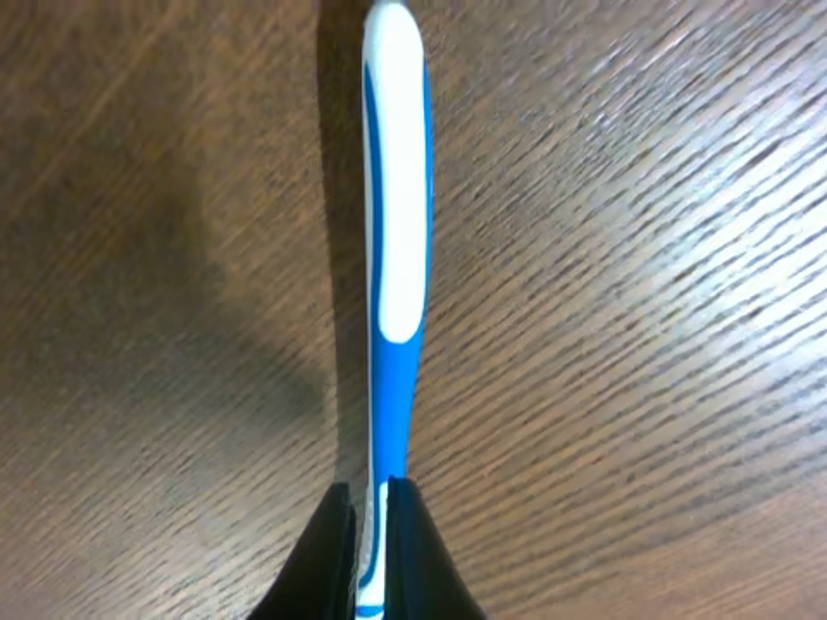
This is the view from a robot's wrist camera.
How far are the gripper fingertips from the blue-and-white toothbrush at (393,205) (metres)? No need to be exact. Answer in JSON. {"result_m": 0.05}
